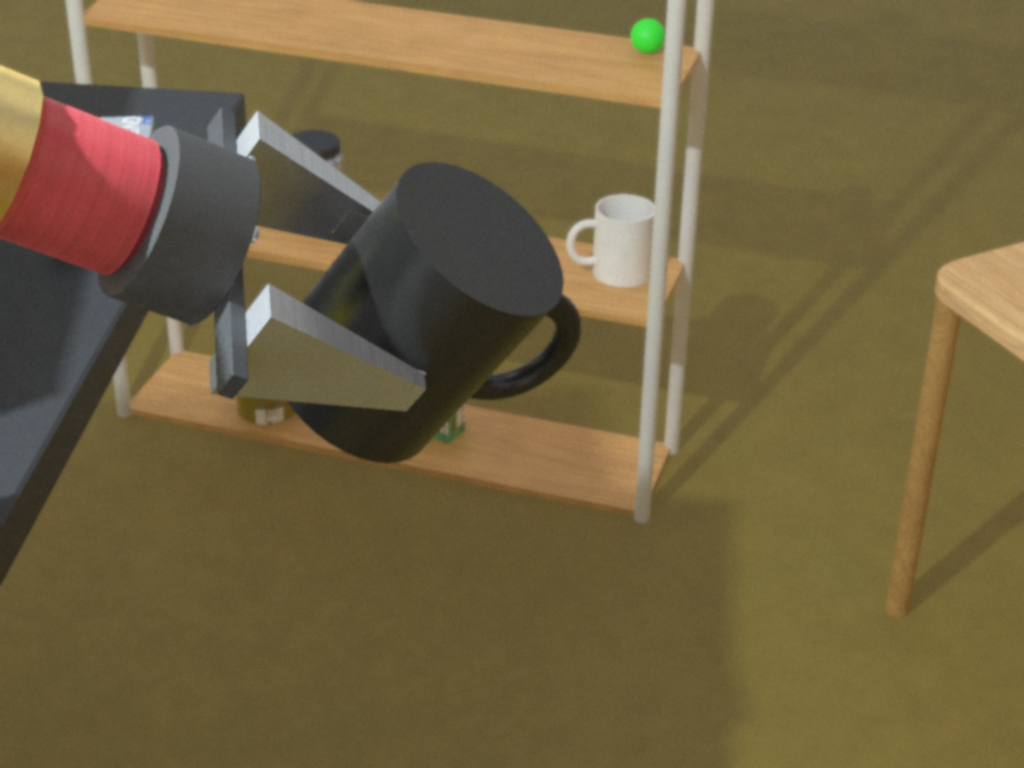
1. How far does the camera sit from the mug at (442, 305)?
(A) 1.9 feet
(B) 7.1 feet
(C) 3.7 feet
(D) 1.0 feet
A
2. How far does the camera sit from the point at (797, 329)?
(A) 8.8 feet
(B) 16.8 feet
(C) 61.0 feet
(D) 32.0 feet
A
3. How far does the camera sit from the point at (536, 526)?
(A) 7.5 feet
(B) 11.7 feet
A
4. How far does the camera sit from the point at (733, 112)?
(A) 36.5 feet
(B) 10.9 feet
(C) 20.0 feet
B
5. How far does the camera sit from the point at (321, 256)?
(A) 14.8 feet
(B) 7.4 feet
B
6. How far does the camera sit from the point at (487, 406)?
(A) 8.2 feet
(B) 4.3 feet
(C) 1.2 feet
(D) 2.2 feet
A
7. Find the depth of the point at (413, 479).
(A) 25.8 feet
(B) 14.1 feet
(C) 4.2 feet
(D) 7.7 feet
D
